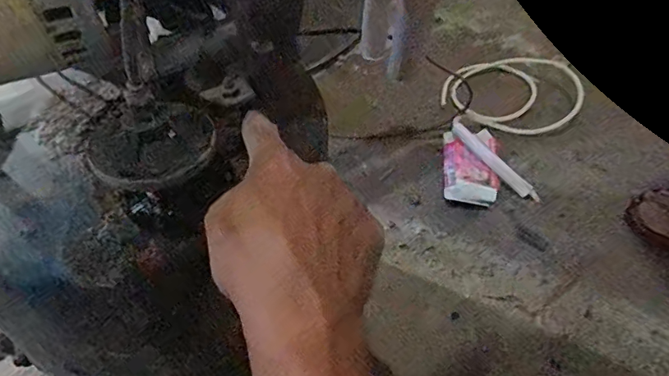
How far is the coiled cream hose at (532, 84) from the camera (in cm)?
81.5
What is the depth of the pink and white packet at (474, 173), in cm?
71.1
